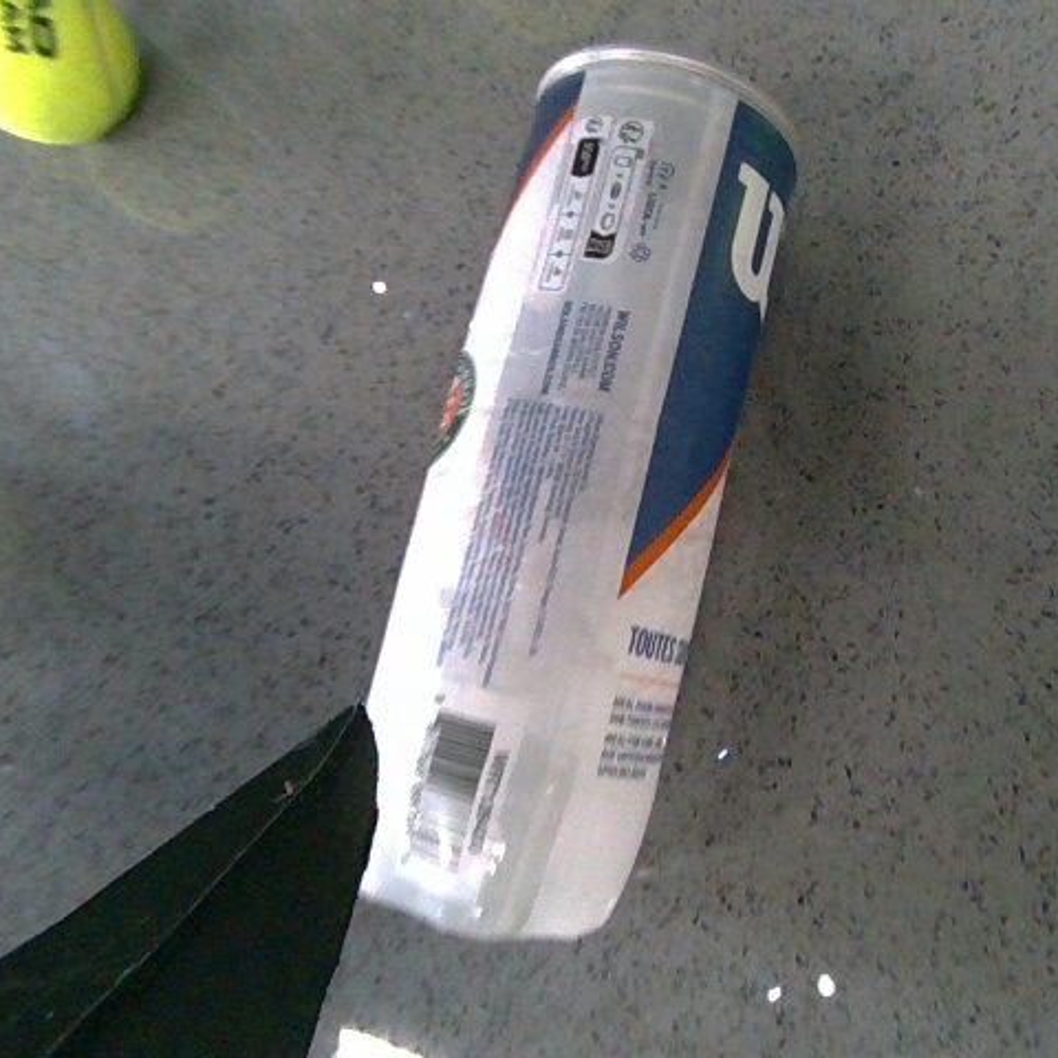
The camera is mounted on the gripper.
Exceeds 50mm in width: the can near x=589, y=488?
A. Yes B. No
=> A.
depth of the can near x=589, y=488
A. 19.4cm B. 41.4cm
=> A.
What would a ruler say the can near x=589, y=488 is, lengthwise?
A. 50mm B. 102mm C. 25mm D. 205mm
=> D.
